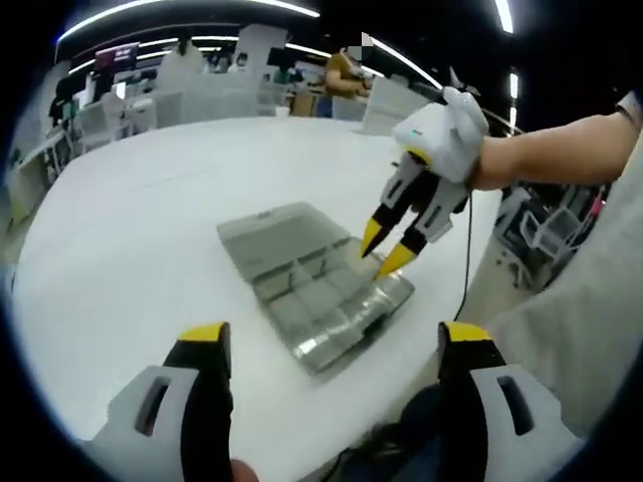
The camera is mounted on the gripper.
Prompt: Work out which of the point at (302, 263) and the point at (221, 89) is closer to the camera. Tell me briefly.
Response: The point at (302, 263), it seems.

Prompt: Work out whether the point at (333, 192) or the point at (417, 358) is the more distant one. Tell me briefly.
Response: Farther: the point at (333, 192)

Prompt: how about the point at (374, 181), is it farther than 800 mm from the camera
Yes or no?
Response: no

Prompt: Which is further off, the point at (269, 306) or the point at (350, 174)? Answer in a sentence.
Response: The point at (350, 174) is more distant.

